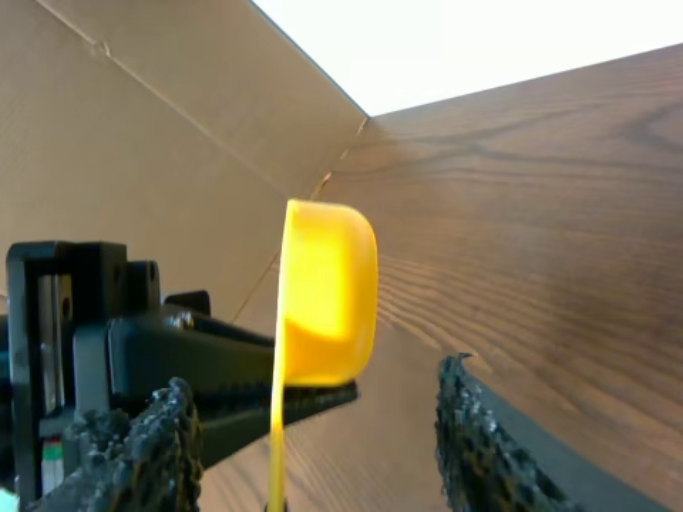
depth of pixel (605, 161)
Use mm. Estimated at 429 mm.
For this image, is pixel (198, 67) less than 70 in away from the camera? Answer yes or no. yes
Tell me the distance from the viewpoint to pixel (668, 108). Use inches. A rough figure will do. 16 in.
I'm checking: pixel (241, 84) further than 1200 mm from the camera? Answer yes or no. no
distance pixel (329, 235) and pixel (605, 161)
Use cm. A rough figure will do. It's about 39 cm.
